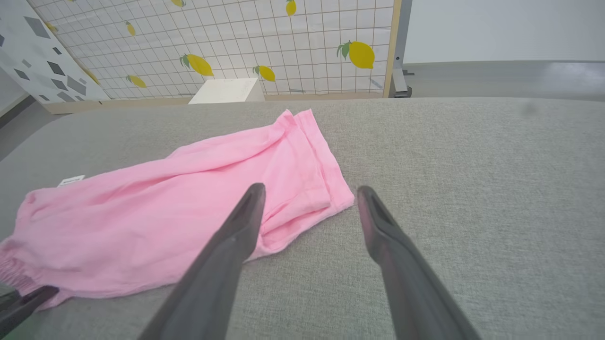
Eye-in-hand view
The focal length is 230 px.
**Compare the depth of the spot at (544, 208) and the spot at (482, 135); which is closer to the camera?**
the spot at (544, 208)

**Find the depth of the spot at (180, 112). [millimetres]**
379 millimetres

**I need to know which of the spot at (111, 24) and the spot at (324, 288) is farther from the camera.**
the spot at (111, 24)

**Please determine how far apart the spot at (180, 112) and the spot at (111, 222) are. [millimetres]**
227 millimetres

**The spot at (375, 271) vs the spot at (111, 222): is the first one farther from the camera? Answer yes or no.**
no

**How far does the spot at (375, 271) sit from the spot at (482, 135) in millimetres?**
196 millimetres

